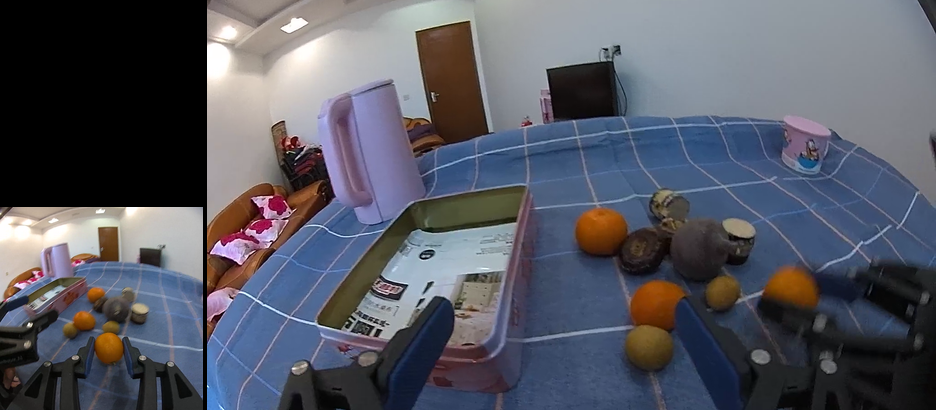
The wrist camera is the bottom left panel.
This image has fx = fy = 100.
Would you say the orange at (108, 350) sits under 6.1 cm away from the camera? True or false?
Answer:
false
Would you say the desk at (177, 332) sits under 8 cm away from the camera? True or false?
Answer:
false
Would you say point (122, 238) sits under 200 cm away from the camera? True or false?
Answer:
false
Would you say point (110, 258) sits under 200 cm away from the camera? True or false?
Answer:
false
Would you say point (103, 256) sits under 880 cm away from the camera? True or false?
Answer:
true
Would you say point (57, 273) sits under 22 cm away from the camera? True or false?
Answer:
false
